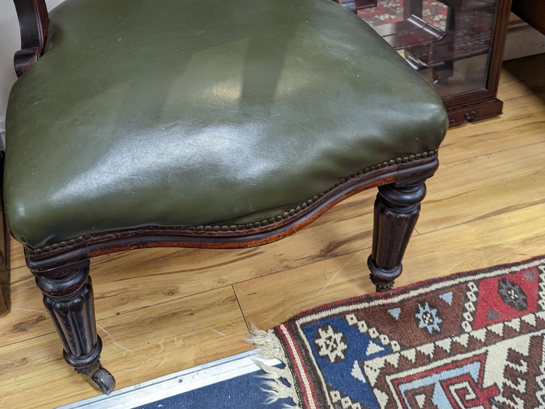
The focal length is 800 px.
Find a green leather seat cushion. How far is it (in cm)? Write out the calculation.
Location: (201, 105)
Endpoints: (7, 136), (415, 74)
Apparent size = sqrt((415 - 7)**2 + (136 - 74)**2) = 413 px
Physical size ~ 52.6 cm
Distance from the camera = focal length * physical size / apparent size = 800 * 52.6 / 413 = 101.9 cm
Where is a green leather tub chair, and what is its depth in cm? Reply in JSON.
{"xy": [186, 34], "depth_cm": 111.0}
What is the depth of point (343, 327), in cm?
129.2
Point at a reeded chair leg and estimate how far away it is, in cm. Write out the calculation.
Location: (76, 322)
Endpoints: (59, 271), (101, 391)
Apparent size = sqrt((101 - 59)**2 + (391 - 271)**2) = 127 px
Physical size ~ 17.2 cm
Distance from the camera = focal length * physical size / apparent size = 800 * 17.2 / 127 = 108.3 cm
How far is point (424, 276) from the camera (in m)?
1.394
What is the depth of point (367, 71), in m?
1.054
